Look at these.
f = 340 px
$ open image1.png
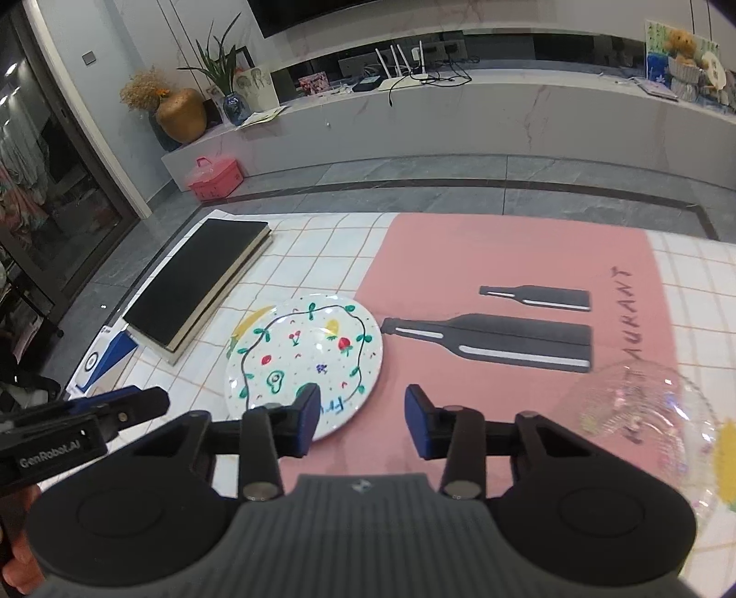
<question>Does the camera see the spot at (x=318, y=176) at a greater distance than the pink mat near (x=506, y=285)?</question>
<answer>Yes.</answer>
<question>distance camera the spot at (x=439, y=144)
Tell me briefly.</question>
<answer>The spot at (x=439, y=144) sits 1.274 m from the camera.</answer>
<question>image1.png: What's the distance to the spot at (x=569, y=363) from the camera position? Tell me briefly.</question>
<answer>The spot at (x=569, y=363) sits 0.227 m from the camera.</answer>
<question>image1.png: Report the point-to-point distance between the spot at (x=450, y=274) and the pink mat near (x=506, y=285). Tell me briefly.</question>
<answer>Between the spot at (x=450, y=274) and the pink mat near (x=506, y=285), the distance is 0.056 m.</answer>
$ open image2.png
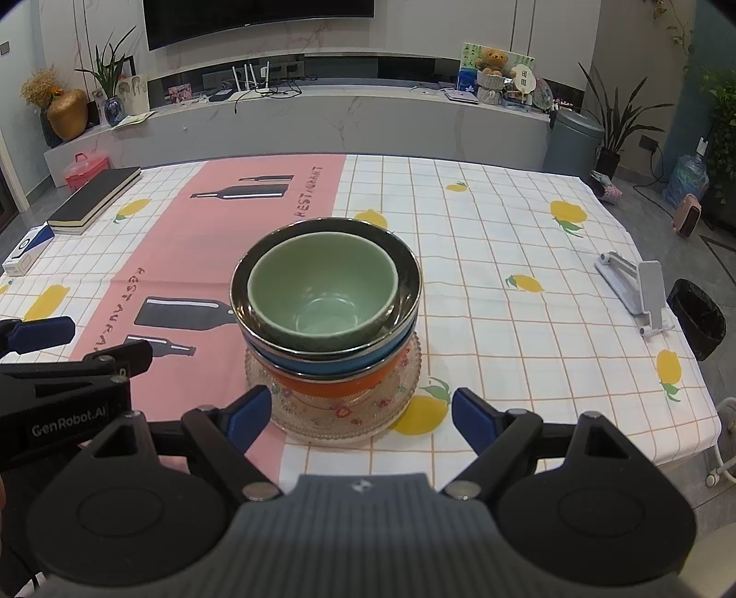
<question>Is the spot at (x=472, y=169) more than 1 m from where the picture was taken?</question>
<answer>No.</answer>
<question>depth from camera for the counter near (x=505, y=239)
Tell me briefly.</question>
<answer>The camera sees the counter near (x=505, y=239) at a depth of 0.463 m.</answer>
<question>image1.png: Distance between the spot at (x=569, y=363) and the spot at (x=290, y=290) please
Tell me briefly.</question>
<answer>The spot at (x=569, y=363) and the spot at (x=290, y=290) sit about 0.286 m from each other.</answer>
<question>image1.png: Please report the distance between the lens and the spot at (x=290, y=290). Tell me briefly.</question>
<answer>The spot at (x=290, y=290) has a depth from the camera of 0.375 m.</answer>
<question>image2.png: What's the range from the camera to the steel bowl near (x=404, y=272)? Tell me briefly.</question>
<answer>From where the picture was taken, the steel bowl near (x=404, y=272) is about 0.234 m away.</answer>
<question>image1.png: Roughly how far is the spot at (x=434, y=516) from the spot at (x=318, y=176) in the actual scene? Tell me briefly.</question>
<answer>The real-world distance between the spot at (x=434, y=516) and the spot at (x=318, y=176) is approximately 1.598 m.</answer>
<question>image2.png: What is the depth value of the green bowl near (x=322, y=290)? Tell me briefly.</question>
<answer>The estimated depth of the green bowl near (x=322, y=290) from the camera is 0.268 m.</answer>
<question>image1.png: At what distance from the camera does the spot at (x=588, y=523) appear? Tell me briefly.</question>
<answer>The spot at (x=588, y=523) sits 0.041 m from the camera.</answer>
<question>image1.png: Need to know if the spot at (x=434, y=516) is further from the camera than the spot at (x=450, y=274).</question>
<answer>No.</answer>
